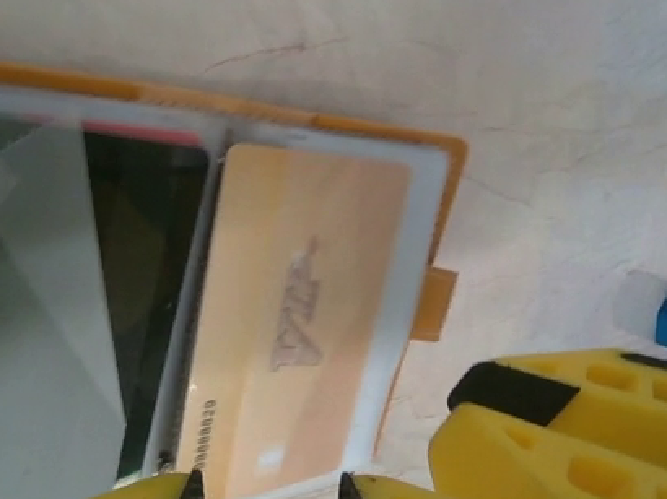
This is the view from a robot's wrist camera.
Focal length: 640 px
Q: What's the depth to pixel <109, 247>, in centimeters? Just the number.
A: 11.0
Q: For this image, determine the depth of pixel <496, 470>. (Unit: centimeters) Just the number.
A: 11.6
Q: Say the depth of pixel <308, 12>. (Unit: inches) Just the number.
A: 5.6
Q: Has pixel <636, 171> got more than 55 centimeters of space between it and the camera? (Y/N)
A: N
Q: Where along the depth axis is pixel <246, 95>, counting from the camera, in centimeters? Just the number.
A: 13.6
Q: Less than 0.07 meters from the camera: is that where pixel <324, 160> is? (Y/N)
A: N
